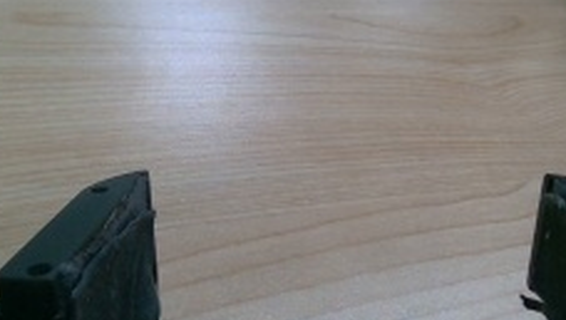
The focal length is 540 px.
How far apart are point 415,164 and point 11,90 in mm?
123

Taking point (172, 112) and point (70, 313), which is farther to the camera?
point (172, 112)

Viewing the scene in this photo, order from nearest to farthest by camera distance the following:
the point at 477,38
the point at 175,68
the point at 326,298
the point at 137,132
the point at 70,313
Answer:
the point at 70,313
the point at 326,298
the point at 137,132
the point at 175,68
the point at 477,38

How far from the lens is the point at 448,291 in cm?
13.9

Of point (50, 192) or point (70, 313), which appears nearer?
point (70, 313)

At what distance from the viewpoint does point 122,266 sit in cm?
8.2

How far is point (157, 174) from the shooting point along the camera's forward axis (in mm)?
146

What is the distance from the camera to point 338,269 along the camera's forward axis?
0.137m

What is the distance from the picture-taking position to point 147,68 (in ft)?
0.578

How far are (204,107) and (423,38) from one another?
0.106 meters

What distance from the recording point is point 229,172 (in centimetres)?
15.2

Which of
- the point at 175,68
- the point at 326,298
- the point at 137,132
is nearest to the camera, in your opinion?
the point at 326,298

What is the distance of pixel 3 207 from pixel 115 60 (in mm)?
64

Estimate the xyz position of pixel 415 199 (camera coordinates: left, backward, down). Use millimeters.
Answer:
(-40, -160, 12)

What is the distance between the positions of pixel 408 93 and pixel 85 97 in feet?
0.361

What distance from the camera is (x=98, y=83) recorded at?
166 mm

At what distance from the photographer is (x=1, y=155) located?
140mm

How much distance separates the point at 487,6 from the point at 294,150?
152mm

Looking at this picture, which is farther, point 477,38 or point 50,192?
point 477,38

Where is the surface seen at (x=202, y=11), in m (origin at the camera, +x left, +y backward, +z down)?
(0.030, -0.205, -0.055)

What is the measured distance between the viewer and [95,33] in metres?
0.183

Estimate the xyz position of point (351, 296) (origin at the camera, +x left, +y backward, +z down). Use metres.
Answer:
(-0.017, -0.132, 0.034)
